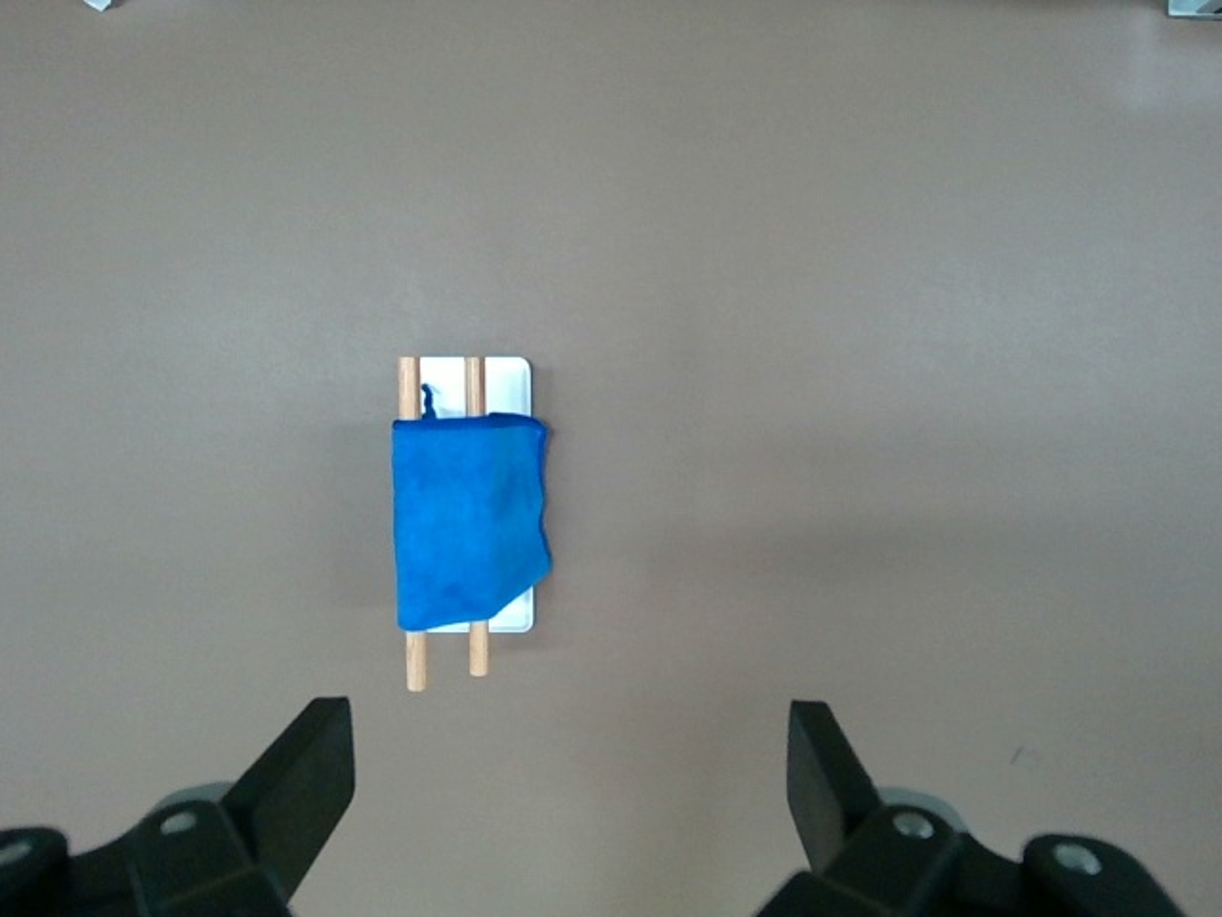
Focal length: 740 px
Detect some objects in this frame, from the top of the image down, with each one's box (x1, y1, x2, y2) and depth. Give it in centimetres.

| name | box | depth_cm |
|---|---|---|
| wooden stick | [397, 357, 428, 692] | 50.6 |
| wooden stick | [466, 357, 489, 676] | 53.6 |
| white plastic tray | [420, 357, 535, 632] | 63.1 |
| blue cloth | [391, 415, 552, 630] | 53.7 |

